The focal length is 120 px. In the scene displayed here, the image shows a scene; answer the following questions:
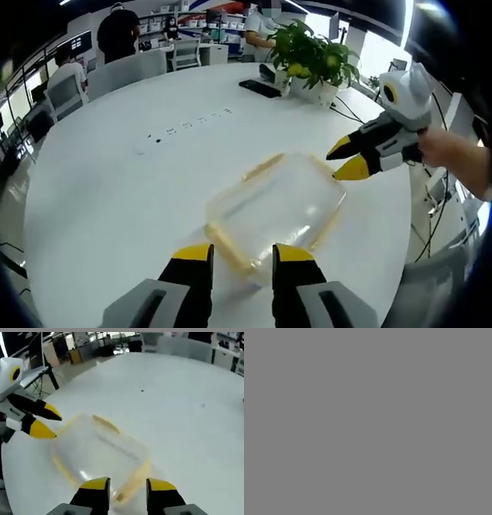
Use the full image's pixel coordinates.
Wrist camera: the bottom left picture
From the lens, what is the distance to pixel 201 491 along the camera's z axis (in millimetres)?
144

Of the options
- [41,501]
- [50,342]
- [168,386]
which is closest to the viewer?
[41,501]

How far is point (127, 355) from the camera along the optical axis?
87.5 cm

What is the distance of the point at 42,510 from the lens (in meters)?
0.156

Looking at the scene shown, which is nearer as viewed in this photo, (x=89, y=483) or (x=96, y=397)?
(x=89, y=483)

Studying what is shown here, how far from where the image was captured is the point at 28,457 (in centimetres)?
27.1

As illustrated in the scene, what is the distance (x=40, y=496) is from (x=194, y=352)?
1.083 metres

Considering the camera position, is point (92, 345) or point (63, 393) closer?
point (63, 393)

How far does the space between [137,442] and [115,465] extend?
0.222 feet

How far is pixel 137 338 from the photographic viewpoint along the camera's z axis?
351.8 centimetres

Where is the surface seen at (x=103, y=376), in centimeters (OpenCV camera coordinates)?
(-9.5, -24.6, 56.8)

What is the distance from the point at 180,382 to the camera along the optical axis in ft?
1.300

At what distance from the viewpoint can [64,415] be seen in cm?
37.8

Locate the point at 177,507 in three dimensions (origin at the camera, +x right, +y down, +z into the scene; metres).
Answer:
(0.035, 0.054, 0.056)

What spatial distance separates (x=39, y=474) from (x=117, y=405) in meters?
0.297

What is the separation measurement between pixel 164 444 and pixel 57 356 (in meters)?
5.928

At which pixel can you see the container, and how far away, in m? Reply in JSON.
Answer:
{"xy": [99, 450], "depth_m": 0.250}

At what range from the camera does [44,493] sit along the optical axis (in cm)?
18.8
